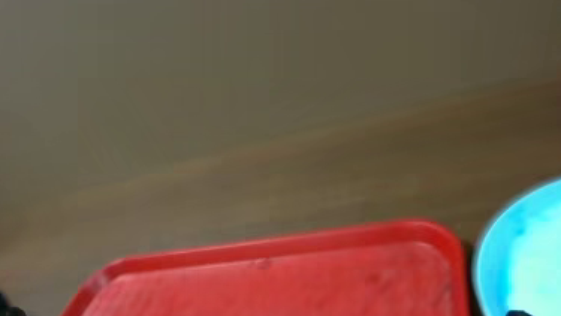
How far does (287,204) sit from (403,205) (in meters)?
0.127

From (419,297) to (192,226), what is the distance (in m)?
0.286

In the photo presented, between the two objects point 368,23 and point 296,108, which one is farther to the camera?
point 296,108

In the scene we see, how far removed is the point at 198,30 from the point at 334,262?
33.5 cm

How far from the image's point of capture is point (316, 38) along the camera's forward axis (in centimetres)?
56.7

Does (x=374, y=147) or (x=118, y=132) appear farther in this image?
(x=118, y=132)

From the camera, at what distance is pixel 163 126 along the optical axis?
69.0 centimetres

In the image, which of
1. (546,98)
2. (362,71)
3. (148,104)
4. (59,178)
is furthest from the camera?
(59,178)

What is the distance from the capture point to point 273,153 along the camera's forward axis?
2.052 feet

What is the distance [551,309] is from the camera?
30.2cm

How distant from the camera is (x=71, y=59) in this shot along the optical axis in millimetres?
651

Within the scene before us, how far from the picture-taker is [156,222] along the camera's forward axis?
595mm

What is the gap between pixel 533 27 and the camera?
515 millimetres

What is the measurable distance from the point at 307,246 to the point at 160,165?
0.365 m

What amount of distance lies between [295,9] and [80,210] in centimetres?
43.3

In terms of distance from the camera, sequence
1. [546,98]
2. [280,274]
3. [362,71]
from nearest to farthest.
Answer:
[280,274] → [546,98] → [362,71]

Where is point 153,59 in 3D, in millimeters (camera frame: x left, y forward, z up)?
(166, 627, 129)

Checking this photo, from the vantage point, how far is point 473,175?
441 millimetres

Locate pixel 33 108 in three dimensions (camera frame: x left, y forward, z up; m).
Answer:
(0.372, 0.716, 0.074)

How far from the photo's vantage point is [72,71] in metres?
0.663

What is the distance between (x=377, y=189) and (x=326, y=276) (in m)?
0.115

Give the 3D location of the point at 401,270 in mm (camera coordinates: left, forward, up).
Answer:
(-93, 379, -87)

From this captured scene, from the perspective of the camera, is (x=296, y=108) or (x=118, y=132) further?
(x=118, y=132)
